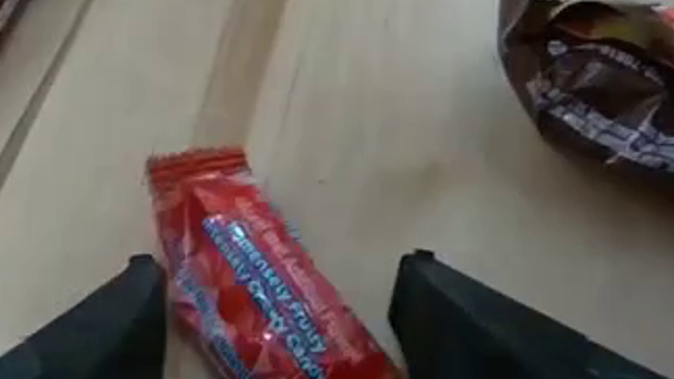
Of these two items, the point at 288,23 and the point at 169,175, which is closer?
the point at 169,175

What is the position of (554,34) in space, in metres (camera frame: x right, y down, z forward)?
(0.033, -0.024, 0.111)

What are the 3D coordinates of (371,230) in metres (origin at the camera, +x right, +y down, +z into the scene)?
(0.005, 0.007, 0.120)

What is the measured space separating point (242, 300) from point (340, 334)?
0.01m

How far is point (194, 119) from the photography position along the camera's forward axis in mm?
129

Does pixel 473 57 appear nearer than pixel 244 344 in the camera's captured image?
No

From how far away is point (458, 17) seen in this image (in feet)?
0.47

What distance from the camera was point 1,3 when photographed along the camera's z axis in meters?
0.13

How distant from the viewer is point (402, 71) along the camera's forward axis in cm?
13.7

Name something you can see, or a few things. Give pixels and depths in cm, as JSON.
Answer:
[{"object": "red candy", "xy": [271, 332], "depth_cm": 9.6}]

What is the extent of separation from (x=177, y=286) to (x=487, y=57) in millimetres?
77

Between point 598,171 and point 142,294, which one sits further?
point 598,171

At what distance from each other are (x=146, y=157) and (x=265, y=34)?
3.7 cm

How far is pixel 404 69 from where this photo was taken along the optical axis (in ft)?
0.45

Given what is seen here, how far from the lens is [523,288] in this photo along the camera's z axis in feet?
0.38

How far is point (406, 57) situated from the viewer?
13.9 centimetres

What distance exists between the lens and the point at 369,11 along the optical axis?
14.5cm

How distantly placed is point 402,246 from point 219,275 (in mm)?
34
